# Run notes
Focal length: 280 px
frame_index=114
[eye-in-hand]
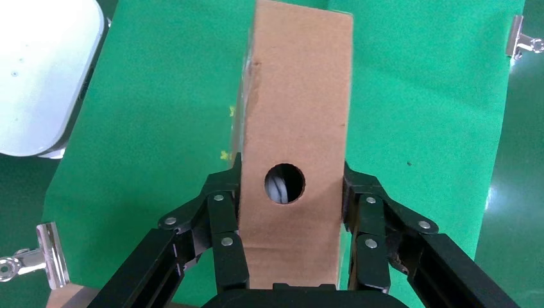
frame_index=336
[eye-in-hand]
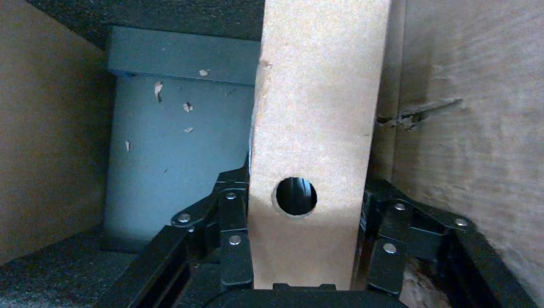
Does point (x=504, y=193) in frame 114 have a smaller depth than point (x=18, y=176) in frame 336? No
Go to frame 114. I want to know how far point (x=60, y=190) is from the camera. 34.1 cm
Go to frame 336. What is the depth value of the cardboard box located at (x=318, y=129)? 12.1 cm
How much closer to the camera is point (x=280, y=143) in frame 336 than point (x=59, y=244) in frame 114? 21.4 cm
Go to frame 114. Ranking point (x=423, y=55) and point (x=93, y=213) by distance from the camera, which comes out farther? Point (x=423, y=55)
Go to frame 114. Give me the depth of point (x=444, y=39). 41.5 cm
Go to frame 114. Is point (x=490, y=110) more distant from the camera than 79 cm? No
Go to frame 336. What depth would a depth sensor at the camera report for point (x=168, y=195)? 26.6 cm
